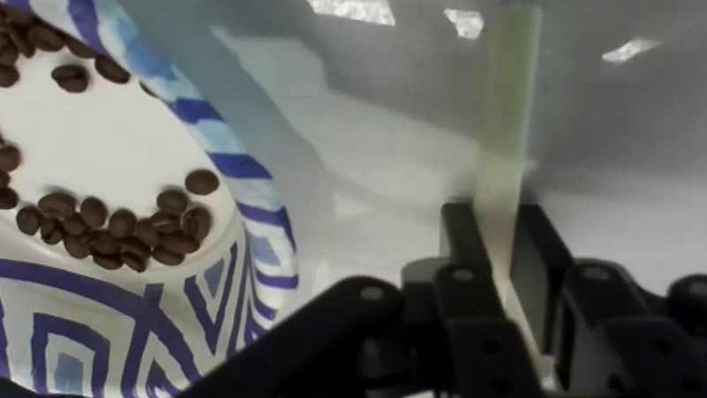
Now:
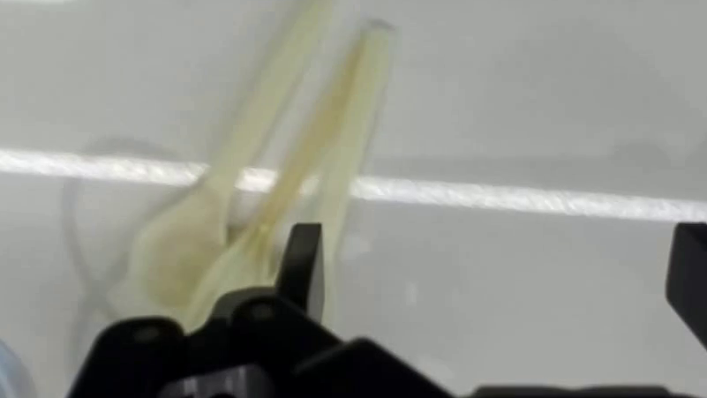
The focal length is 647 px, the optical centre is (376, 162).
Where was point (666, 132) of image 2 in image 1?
out of view
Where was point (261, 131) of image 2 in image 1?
out of view
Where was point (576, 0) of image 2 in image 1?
out of view
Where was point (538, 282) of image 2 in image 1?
out of view
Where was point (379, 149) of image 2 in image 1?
out of view
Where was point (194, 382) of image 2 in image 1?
on the gripper
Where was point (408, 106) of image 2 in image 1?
out of view
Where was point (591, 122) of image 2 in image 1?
out of view
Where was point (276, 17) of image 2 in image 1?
out of view
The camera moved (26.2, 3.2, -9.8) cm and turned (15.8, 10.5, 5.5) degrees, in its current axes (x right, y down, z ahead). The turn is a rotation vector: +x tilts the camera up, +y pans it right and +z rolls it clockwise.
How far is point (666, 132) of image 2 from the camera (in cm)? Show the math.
Match in image 1: out of view, so can't triangulate
Depth by eye: about 25.3 cm
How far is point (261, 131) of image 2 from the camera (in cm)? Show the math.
Match in image 1: out of view, so can't triangulate
Depth by eye: about 25.0 cm
